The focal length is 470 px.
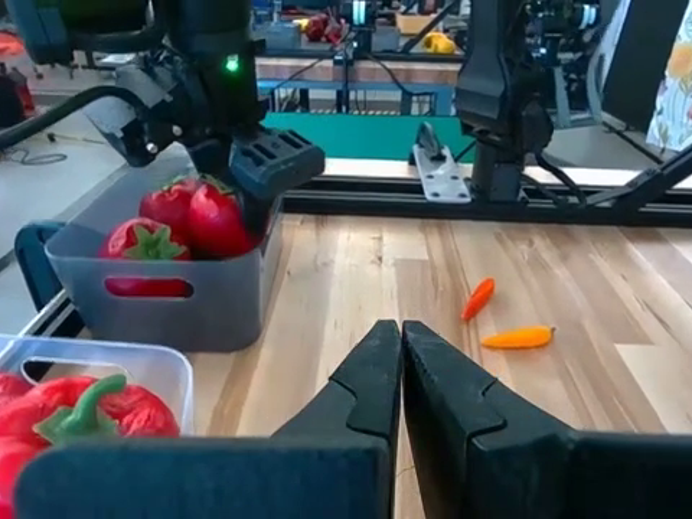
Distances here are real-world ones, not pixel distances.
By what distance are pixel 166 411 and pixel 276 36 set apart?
5.560 ft

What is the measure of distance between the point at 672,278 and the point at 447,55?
4.387 ft

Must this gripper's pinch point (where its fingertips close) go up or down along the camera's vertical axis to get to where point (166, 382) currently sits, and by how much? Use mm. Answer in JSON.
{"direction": "down", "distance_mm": 38}

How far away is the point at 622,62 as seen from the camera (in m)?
3.636

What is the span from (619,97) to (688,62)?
701 mm

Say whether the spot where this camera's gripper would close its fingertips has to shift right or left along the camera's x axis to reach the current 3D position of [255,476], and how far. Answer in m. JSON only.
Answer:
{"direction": "left", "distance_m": 0.020}

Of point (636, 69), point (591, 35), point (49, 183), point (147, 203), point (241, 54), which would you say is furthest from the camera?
point (636, 69)

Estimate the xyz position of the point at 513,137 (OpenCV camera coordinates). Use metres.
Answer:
(0.171, -0.124, 0.470)

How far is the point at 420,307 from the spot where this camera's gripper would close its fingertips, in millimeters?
283

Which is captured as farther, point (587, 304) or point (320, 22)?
point (320, 22)

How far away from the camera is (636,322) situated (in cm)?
37.1

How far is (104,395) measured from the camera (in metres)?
0.185

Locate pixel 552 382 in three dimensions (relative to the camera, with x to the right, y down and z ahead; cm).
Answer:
(14.3, 8.5, 31.5)

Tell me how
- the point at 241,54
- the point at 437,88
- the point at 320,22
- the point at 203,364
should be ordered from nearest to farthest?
the point at 241,54, the point at 203,364, the point at 437,88, the point at 320,22

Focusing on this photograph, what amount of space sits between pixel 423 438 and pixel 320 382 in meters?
0.243

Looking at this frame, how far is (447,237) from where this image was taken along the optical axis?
0.491 m

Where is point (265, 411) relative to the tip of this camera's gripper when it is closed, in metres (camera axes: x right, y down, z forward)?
(-0.064, 0.076, 0.185)

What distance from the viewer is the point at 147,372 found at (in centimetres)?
22.4

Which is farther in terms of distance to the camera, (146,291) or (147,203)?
(147,203)

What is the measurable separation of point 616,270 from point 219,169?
0.371 meters

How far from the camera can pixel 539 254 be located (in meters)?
0.463

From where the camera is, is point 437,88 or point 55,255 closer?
point 55,255

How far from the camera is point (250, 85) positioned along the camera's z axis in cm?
31.8

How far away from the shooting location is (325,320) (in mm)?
371

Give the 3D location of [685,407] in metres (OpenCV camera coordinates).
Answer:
(0.223, 0.097, 0.296)

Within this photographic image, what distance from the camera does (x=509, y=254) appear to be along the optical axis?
46.3 centimetres
